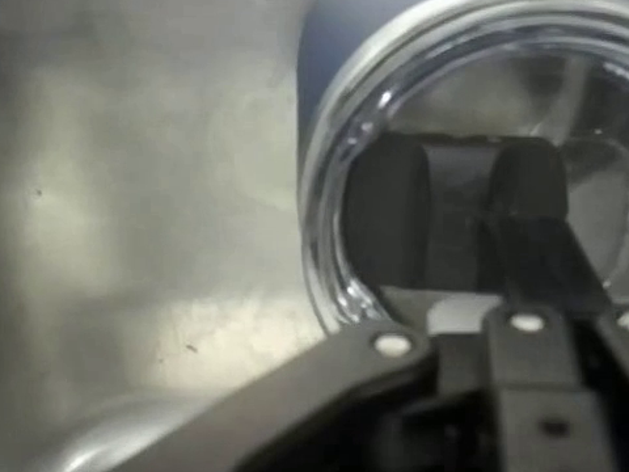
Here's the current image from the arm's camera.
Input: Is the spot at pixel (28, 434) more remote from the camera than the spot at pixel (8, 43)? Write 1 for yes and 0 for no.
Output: 1
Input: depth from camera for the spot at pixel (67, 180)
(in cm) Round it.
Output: approximately 30 cm
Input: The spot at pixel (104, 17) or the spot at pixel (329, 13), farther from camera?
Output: the spot at pixel (104, 17)
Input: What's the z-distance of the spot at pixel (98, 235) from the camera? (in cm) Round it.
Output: approximately 31 cm
